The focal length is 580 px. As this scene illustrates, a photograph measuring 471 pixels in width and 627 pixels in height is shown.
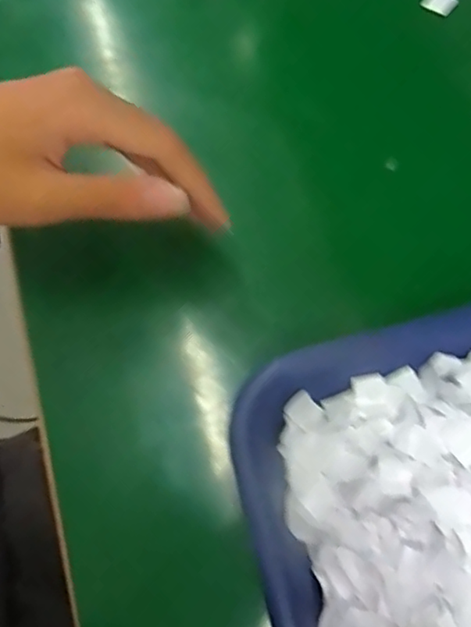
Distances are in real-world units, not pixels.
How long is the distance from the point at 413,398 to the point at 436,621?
0.100 m

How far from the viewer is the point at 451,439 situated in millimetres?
288

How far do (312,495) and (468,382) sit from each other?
9.8 cm

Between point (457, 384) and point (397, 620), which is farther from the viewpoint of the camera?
point (457, 384)

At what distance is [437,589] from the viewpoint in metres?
0.277

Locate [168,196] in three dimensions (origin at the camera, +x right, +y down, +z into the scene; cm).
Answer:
(-2.8, -5.0, 24.7)

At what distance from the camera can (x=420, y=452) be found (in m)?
0.288

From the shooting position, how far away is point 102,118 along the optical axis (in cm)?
24.2

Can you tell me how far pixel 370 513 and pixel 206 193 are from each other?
0.551ft

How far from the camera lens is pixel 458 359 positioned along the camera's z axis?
305mm

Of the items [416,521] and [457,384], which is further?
[457,384]

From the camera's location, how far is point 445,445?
289 mm

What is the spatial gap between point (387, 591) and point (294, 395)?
0.308 feet

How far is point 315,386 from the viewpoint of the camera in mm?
299

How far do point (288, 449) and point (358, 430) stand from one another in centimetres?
3.7

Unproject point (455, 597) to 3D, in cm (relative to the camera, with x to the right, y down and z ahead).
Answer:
(10.2, 13.0, 28.0)

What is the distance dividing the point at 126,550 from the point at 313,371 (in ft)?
0.751

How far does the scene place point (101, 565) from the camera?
43.2 centimetres

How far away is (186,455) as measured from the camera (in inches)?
18.24

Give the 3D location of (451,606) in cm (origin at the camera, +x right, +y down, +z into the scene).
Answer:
(10.0, 13.4, 28.1)
